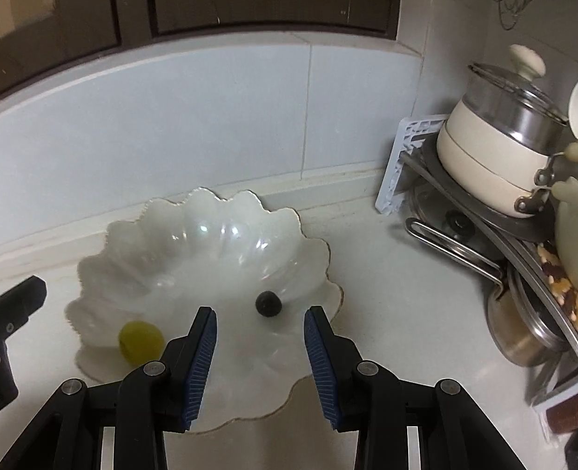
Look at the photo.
Looking at the cream pot at (x=493, y=149) and the spot at (x=43, y=253), what sits nearer the lens is the cream pot at (x=493, y=149).
A string stretched from the yellow-green round fruit at (x=139, y=339) to the small dark fruit at (x=268, y=303) would measure 13.8 cm.
In terms of distance to the camera, between the spot at (x=384, y=334) and the yellow-green round fruit at (x=139, y=339) the larger belongs to the spot at (x=384, y=334).
The estimated distance from the spot at (x=241, y=205) to the cream pot at (x=493, y=149) is 31.0 cm.
